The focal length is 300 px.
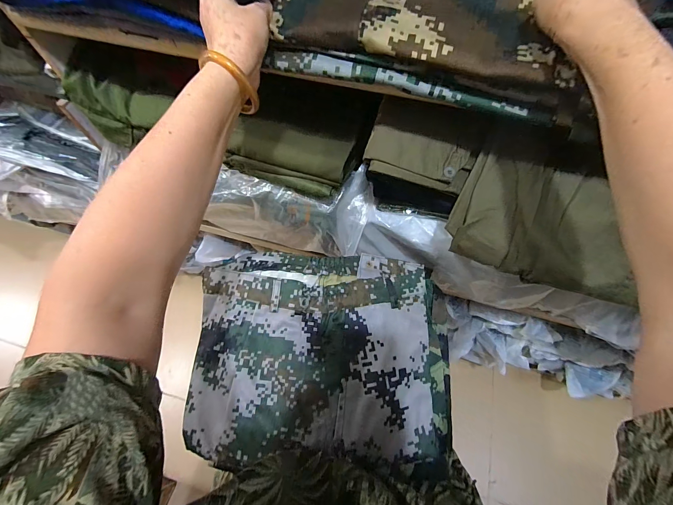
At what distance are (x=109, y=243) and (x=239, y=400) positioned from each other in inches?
10.89

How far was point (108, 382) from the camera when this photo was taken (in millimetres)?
178

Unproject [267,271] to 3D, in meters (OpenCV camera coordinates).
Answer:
(-0.107, 0.030, 0.458)

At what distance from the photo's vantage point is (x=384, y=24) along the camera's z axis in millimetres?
277

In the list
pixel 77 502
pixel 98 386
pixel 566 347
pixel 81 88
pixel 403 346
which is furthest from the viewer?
pixel 566 347

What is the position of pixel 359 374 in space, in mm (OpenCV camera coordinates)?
(31, 164, 399)

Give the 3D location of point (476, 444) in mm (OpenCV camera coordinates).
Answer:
(460, 631, 974)

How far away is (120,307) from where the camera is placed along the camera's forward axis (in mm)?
216

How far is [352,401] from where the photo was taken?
38.7cm

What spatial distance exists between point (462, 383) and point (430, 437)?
75.9cm

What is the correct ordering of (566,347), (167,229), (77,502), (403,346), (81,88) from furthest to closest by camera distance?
(566,347) → (81,88) → (403,346) → (167,229) → (77,502)

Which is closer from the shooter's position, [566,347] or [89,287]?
[89,287]

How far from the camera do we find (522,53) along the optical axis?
10.55 inches

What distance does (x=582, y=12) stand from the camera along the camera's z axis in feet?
0.703

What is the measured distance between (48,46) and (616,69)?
67.7 cm

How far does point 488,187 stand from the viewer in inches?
14.41

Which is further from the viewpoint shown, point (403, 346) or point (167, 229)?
point (403, 346)

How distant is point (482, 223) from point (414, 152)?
0.124 m

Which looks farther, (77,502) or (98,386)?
(98,386)

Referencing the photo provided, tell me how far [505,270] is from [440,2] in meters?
0.305

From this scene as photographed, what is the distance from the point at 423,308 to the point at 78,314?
40.4cm

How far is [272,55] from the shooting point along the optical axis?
12.72 inches

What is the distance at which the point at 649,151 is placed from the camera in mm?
187
